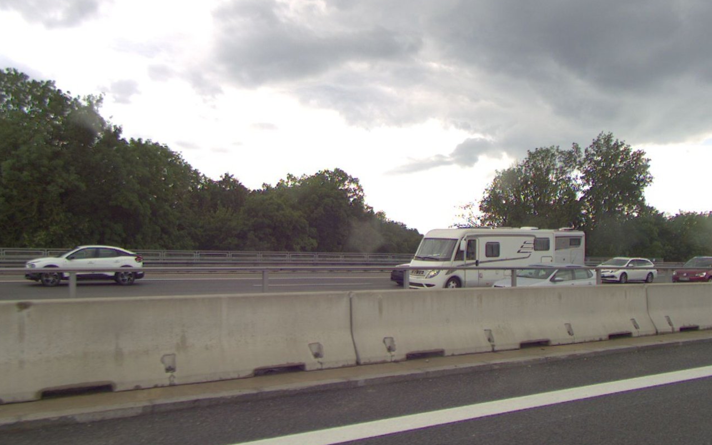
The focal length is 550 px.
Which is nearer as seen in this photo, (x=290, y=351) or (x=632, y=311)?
(x=290, y=351)

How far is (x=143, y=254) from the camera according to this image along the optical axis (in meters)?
21.4

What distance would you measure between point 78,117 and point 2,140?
5.94m

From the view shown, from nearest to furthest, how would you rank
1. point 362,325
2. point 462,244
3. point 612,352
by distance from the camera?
point 362,325
point 612,352
point 462,244

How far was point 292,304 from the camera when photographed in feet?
20.0

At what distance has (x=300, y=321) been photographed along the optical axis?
241 inches

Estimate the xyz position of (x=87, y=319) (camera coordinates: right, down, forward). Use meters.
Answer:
(-2.51, 0.87, 4.93)

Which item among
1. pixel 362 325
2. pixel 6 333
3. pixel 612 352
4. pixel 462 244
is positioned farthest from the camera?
pixel 462 244

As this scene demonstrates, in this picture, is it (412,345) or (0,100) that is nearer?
(412,345)

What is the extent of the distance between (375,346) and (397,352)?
1.11 feet

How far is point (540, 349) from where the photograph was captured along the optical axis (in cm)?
781

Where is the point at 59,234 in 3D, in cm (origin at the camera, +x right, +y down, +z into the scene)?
(-2456, 91, 4380)

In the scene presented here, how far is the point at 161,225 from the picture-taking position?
52824mm

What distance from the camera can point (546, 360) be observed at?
7238 millimetres

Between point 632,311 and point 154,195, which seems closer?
point 632,311

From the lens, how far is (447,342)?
23.4 ft

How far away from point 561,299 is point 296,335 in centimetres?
462

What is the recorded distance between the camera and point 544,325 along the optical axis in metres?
8.24

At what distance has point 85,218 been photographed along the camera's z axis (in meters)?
45.5

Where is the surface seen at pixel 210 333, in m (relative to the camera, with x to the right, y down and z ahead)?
(-1.52, 1.11, 5.56)

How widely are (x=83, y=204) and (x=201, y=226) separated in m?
20.1

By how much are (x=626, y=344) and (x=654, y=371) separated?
1.64 metres

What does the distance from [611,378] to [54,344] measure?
5.85 meters
